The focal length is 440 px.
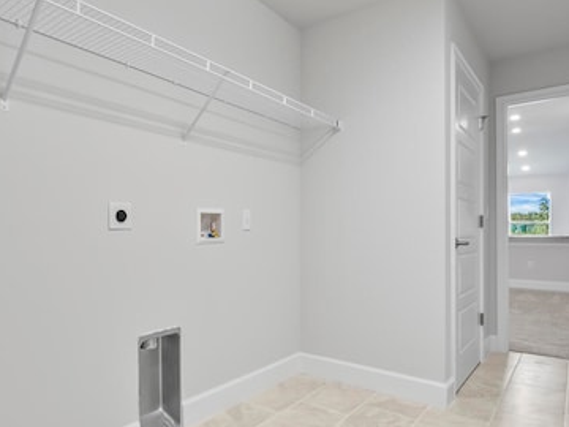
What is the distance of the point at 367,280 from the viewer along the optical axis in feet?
9.07

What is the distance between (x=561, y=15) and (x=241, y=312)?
280 centimetres

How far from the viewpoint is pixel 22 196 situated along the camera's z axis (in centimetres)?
142

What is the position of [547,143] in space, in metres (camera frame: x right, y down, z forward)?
(4.76, -1.25, 8.94)

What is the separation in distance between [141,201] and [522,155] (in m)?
10.0

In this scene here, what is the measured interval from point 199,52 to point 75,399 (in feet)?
5.56

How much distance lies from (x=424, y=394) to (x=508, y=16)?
8.03ft

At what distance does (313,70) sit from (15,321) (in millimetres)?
2393

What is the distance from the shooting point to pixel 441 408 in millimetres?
2453

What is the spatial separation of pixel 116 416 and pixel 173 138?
49.8 inches

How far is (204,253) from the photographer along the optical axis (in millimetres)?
2199

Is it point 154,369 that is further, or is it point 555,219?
point 555,219

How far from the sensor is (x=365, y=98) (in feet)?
9.26

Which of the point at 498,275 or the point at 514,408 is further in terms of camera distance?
the point at 498,275

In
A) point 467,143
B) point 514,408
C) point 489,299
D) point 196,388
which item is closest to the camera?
point 196,388

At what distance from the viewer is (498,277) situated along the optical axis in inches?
151

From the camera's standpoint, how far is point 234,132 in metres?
2.42

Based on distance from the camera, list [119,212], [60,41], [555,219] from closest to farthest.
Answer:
[60,41] < [119,212] < [555,219]

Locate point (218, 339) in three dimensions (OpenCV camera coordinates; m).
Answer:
(-0.36, 0.68, 2.27)

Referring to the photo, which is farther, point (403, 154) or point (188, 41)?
point (403, 154)

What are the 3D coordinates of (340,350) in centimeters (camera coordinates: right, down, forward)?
(35, 89, 283)

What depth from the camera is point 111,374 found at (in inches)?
66.1

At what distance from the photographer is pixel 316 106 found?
3.00m
